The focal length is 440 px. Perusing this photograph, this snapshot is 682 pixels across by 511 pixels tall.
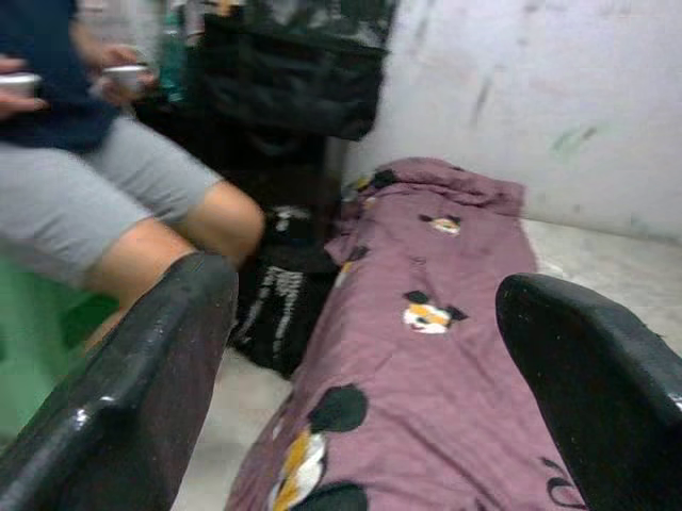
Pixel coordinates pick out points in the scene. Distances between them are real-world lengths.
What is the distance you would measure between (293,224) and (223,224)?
15.37 inches

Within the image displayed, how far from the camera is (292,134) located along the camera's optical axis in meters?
1.034

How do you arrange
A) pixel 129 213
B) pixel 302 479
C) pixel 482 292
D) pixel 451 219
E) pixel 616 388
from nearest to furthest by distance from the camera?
pixel 616 388
pixel 302 479
pixel 129 213
pixel 482 292
pixel 451 219

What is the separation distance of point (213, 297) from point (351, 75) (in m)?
1.000

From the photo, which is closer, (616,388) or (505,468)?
(616,388)

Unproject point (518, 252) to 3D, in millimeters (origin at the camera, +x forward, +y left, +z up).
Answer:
(1114, -458, 10)

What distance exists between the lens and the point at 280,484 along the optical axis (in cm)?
55.5

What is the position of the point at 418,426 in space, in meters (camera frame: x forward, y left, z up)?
(0.571, -0.101, -0.226)

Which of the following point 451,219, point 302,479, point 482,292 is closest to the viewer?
point 302,479

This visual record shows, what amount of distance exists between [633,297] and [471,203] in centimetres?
51.2

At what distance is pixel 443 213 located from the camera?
1281mm

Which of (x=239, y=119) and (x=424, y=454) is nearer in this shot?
(x=424, y=454)

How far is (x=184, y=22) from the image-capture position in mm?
1121

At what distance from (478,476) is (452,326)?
12.68 inches

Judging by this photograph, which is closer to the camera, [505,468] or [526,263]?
[505,468]

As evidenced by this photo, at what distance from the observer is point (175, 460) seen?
0.072 metres

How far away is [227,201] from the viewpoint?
2.708ft

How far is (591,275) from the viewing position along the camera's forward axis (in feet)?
3.692

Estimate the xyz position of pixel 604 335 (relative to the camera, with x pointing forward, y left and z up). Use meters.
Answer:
(0.069, -0.042, -0.013)

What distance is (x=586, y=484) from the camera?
0.073m

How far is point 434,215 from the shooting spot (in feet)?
4.129

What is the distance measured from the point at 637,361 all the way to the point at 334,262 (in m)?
1.156

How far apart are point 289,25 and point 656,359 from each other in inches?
54.25
